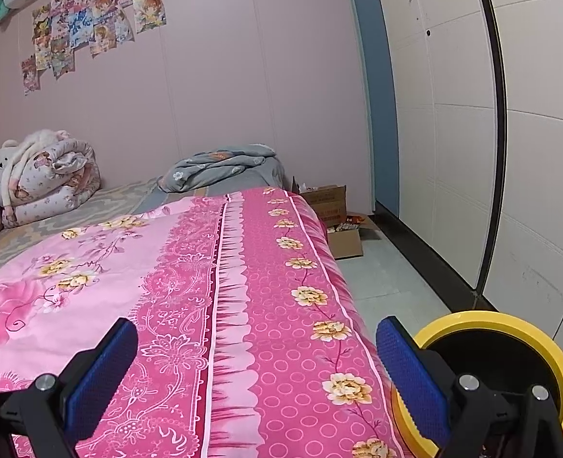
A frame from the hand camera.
Tell me whether pixel column 184, row 290 is closer to the camera than pixel column 257, row 239. Answer yes or no. -> Yes.
Tell me whether pixel column 317, row 397 is closer to the camera than pixel column 148, row 47. Answer yes or no. -> Yes.
Tell me whether pixel column 48, row 132 is closer to the camera than pixel column 148, row 396. Answer yes or no. -> No.
